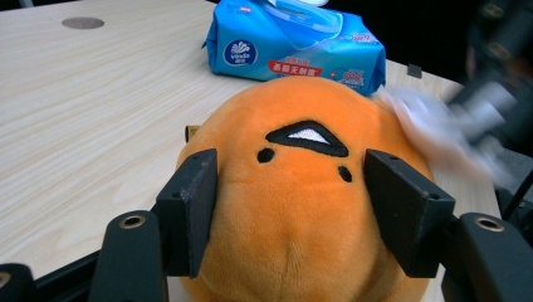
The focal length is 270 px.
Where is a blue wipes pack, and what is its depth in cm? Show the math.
Pixel: (282, 38)
Endpoints: (209, 30), (385, 55)
Span in the image = sqrt((385 - 209)**2 + (55 - 30)**2) = 178 px
True span ~ 19.2 cm
Distance = focal length * true span / span in the image = 270 * 19.2 / 178 = 29.1 cm
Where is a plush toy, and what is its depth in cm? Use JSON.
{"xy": [297, 249], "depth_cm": 7.5}
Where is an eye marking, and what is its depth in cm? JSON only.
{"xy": [306, 135], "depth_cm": 9.2}
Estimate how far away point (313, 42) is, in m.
0.28
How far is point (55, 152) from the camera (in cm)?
19.2
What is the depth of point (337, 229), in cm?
7.9
